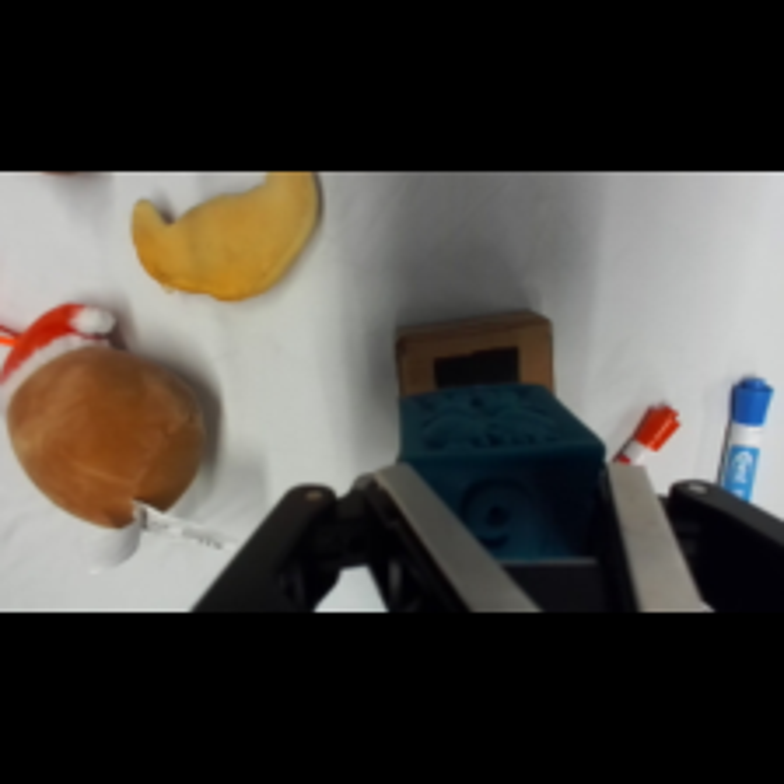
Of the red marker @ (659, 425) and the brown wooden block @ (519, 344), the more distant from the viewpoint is the red marker.
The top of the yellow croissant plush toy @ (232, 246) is 0.028 metres above the table.
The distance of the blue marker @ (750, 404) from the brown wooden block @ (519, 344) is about 0.173 metres.
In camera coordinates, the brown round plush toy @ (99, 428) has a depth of 0.217 metres.
